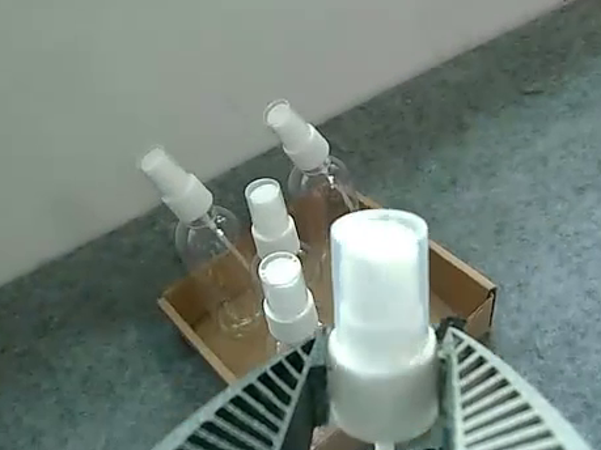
What would a ruler say the white cap at (304,145) is, lengthwise?
[A] 1.8 inches
[B] 2.6 inches
Answer: A
Tell me how wide the white cap at (304,145) is.
Answer: 0.7 inches
